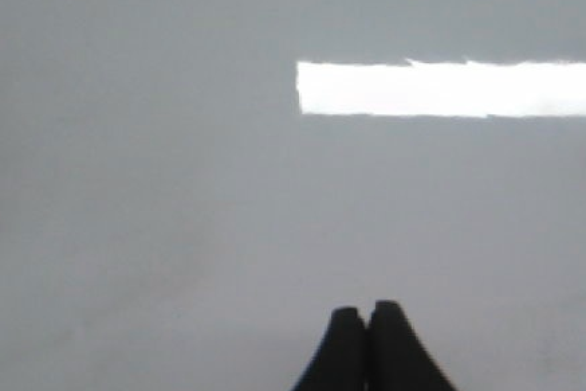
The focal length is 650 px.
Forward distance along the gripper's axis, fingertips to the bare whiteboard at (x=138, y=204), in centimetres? The bare whiteboard at (x=138, y=204) is 15.6 centimetres ahead.
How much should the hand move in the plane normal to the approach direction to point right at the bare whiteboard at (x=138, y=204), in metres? The gripper should go 0.095 metres to the left and 0.037 metres down.
